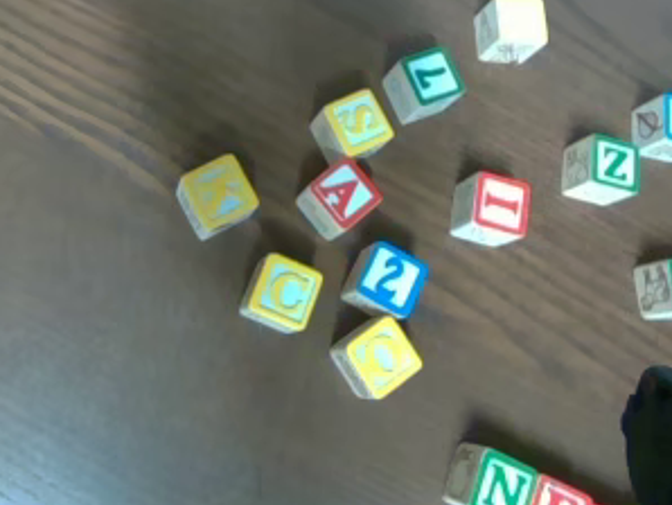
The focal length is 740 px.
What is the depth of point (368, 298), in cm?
36.1
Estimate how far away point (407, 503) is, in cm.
36.6
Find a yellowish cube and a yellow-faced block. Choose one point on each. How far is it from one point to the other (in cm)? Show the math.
Yellowish cube: at (213, 192), depth ~ 36.3 cm
Yellow-faced block: at (278, 300), depth ~ 35.3 cm
Offset across the image ~ 6.1 cm
Depth offset = 36.3 - 35.3 = 1.0 cm
Distance = sqrt(offset across the image**2 + depth offset**2) = sqrt(6.1**2 + 1.0**2) = 6.2 cm
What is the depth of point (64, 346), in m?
0.36
